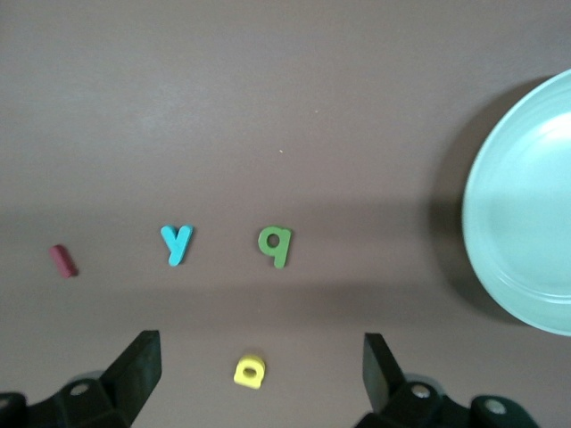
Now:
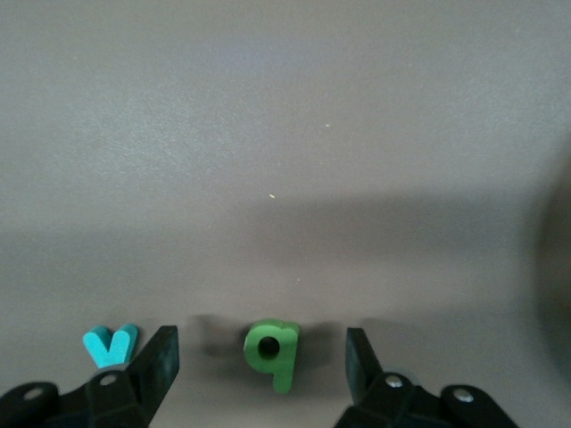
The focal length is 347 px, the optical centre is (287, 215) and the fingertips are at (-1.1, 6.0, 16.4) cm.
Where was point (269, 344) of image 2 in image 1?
[273, 237]
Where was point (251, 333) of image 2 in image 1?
[263, 231]
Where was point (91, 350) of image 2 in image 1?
[165, 238]
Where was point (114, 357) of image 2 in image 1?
[180, 242]
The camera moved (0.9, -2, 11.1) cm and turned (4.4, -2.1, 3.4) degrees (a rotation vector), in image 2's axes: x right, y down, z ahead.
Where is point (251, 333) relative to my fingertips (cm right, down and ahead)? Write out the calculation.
Same point in image 1: (263, 231)
Lens distortion: small
Corrected for the turn = (263, 231) rotated by (-4.4, 2.1, -3.4) degrees = (277, 259)
Disparity in y = 259 − 333 = -74 px
Pixels from centre = 259 − 215 = 44 px
Depth = (focal length × move down − pixels from centre × move ahead) / disparity = (347 × (-2) − 44 × 11.1) / (-74) = (-694 − 488.4) / (-74) = -1182.4 / (-74) = 16.0 cm
Right of the camera = (x − centre x) × depth / focal length = (251 − 287) × 16.0 / 347 = -1.7 cm
Down from the camera = (y − centre y) × depth / focal length = (333 − 215) × 16.0 / 347 = 5.4 cm
Offset = (right, down, depth) − fingertips = (-1.7, 5.4, 16.0) − (-1.1, 6.0, 16.4) = (-0.6, -0.6, -0.4) cm
Between the fingers? yes
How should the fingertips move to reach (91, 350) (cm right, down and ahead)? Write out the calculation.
Same point in image 1: (165, 238)
Lens distortion: small
Corrected for the turn = (165, 238) rotated by (-4.4, 2.1, -3.4) degrees = (180, 271)
Disparity in x = 180 − 91 = 89 px
Pixels from centre = 180 − 287 = -107 px
Depth = (focal length × move right − pixels from centre × move ahead) / disparity = (347 × 0.9 − (-107) × 11.1) / 89 = (312.3 − (-1187.7)) / 89 = 1500 / 89 = 16.9 cm
Right of the camera ≈ -9.7 cm
Down from the camera ≈ 6.7 cm
Offset = (right, down, depth) − fingertips = (-9.7, 6.7, 16.9) − (-1.1, 6.0, 16.4) = (-8.6, 0.7, 0.5) cm
Between the fingers? no
